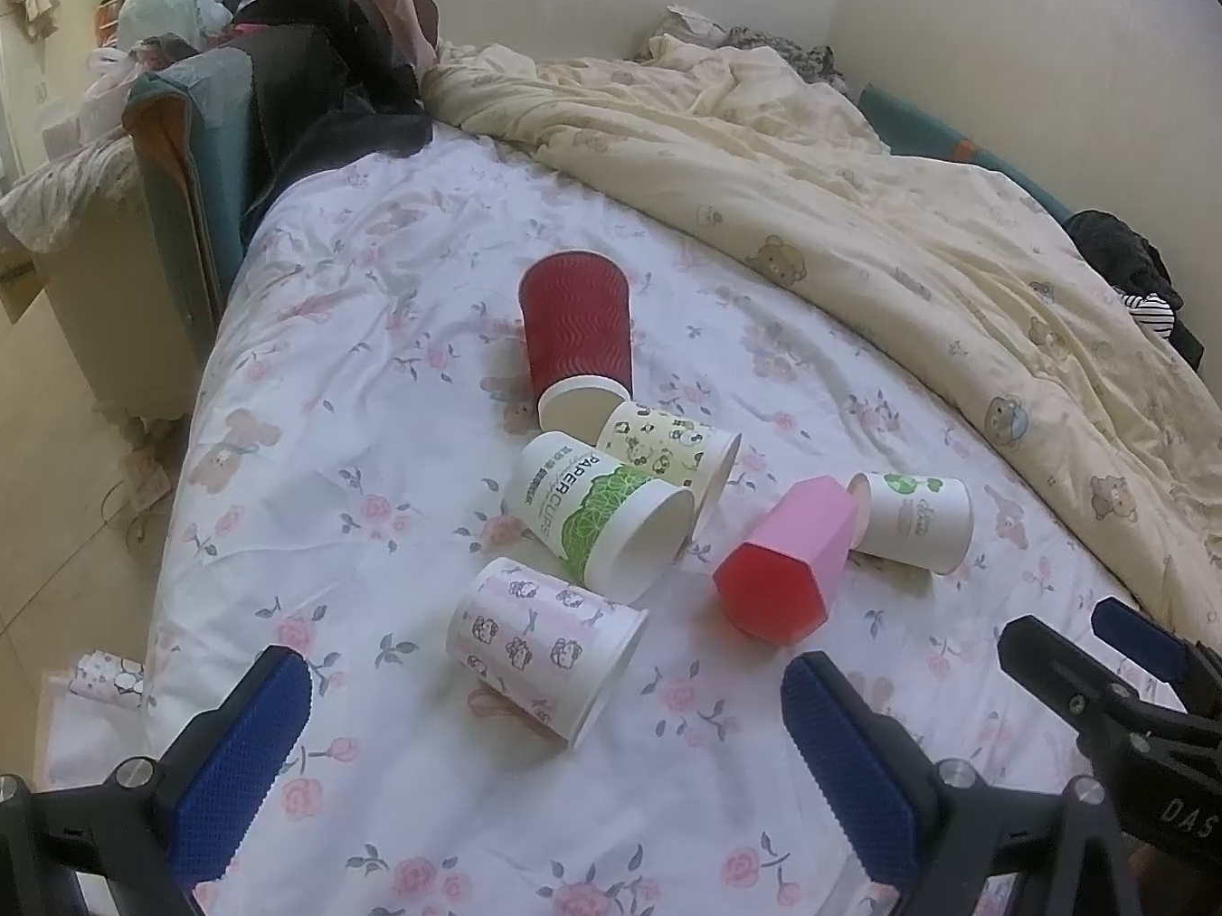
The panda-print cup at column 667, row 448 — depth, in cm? 30.1 cm.
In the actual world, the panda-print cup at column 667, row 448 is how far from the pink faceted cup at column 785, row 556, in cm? 8.8 cm.
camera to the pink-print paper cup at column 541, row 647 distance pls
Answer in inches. 8.6 in.
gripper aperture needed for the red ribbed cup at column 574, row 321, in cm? 7.5 cm.
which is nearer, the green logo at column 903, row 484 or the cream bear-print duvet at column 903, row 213 The green logo.
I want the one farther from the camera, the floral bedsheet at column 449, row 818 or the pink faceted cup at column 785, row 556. The pink faceted cup.
